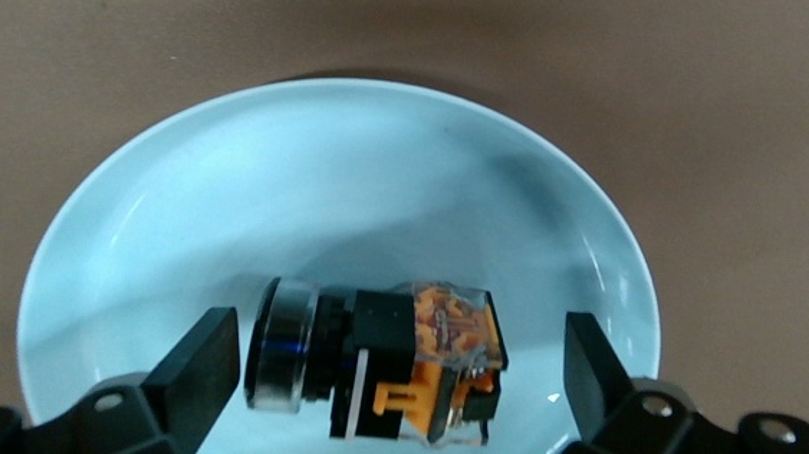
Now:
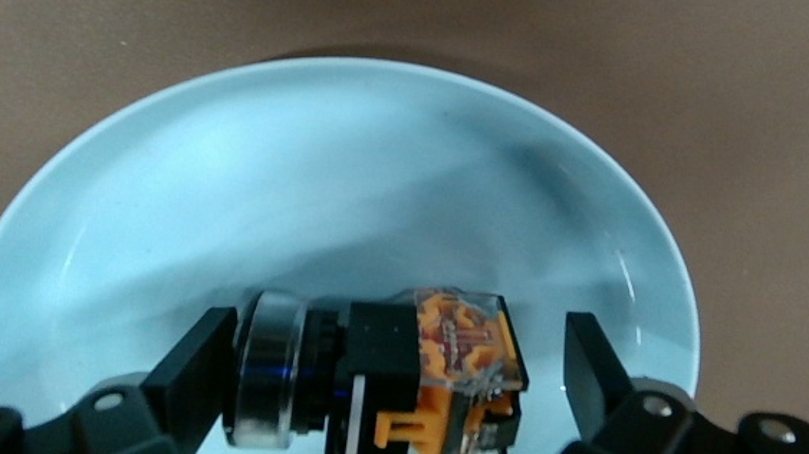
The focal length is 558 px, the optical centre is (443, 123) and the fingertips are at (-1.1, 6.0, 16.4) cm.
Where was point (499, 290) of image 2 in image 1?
[486, 286]
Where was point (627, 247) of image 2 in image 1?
[600, 252]
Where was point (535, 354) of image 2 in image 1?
[516, 340]
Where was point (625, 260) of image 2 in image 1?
[598, 263]
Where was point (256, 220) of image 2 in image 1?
[278, 215]
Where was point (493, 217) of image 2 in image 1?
[484, 221]
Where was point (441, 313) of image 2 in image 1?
[435, 304]
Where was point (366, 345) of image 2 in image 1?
[369, 326]
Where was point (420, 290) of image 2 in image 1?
[417, 283]
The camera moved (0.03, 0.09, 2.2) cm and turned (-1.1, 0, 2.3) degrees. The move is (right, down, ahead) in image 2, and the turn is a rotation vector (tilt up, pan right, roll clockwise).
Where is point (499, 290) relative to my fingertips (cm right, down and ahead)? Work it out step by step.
Match in image 1: (486, 286)
Lens distortion: small
Corrected for the turn = (486, 286) rotated by (1.1, 0, -2.3) degrees = (492, 273)
Disparity in y = 273 − 290 = -17 px
Pixels from centre = 273 − 123 = 150 px
Depth = (focal length × move down − pixels from centre × move ahead) ÷ disparity = (558 × 0.09 − 150 × 2.2) ÷ (-17) = (50.22 − 330) ÷ (-17) = -279.78 ÷ (-17) = 16.5 cm
Right of the camera = (x − centre x) × depth ÷ focal length = (499 − 443) × 16.5 ÷ 558 = 1.7 cm
Down from the camera = (y − centre y) × depth ÷ focal length = (290 − 123) × 16.5 ÷ 558 = 4.9 cm
From the fingertips = (right, down, depth) − fingertips = (1.7, 4.9, 16.5) − (-1.1, 6.0, 16.4) = (2.8, -1.1, 0.1) cm
Between the fingers? maybe
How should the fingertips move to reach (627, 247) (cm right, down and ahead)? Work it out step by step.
Match in image 1: (600, 252)
Lens distortion: small
Corrected for the turn = (600, 252) rotated by (1.1, 0, -2.3) degrees = (604, 234)
Disparity in x = 604 − 627 = -23 px
Pixels from centre = 604 − 443 = 161 px
Depth = (focal length × move right − pixels from centre × move ahead) ÷ disparity = (558 × 0.03 − 161 × 2.2) ÷ (-23) = (16.74 − 354.2) ÷ (-23) = -337.46 ÷ (-23) = 14.7 cm
Right of the camera = (x − centre x) × depth ÷ focal length = (627 − 443) × 14.7 ÷ 558 = 4.8 cm
Down from the camera = (y − centre y) × depth ÷ focal length = (247 − 123) × 14.7 ÷ 558 = 3.3 cm
From the fingertips = (right, down, depth) − fingertips = (4.8, 3.3, 14.7) − (-1.1, 6.0, 16.4) = (5.9, -2.7, -1.7) cm
Between the fingers? no
